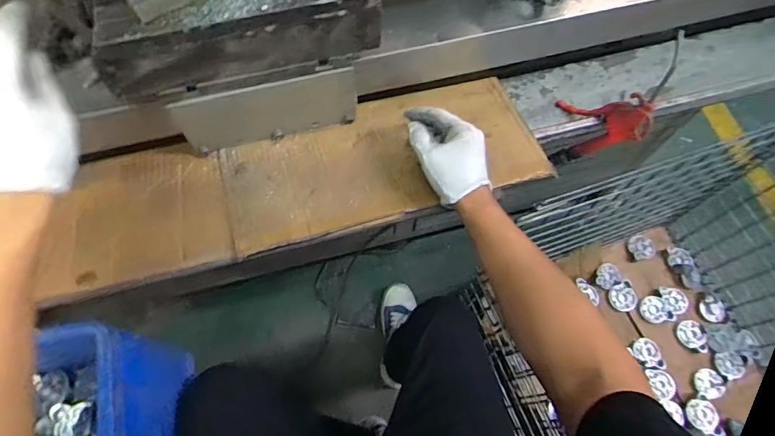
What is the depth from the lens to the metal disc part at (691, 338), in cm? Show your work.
Edge pixels: (675, 336), (706, 336)
Physical size parallel to the image plane ≈ 7.9 cm
Size in the image = 706 − 675 = 31 px
Focal length ≈ 470 px
Distance from the camera = focal length × physical size ÷ size in the image = 470 × 7.9 ÷ 31 = 119.8 cm
